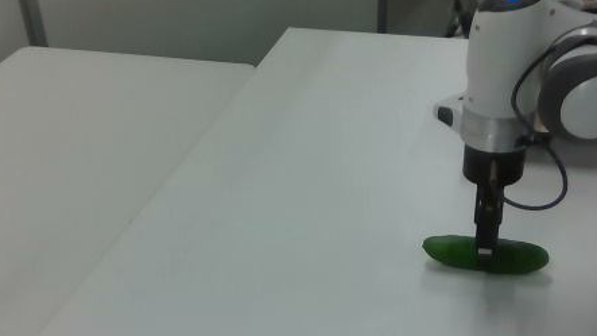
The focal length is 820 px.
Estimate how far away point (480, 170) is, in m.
1.027
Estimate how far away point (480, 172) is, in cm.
102.8
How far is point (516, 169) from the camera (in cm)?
102.3
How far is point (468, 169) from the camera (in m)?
1.043
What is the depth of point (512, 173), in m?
1.022
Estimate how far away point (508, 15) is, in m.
0.901
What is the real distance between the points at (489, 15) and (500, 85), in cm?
8.1
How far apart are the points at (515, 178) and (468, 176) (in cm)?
5.7
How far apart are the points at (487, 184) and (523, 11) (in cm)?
22.3
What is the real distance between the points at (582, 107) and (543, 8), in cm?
13.3
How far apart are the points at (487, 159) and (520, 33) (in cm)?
16.6
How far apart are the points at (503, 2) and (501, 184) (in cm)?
22.6
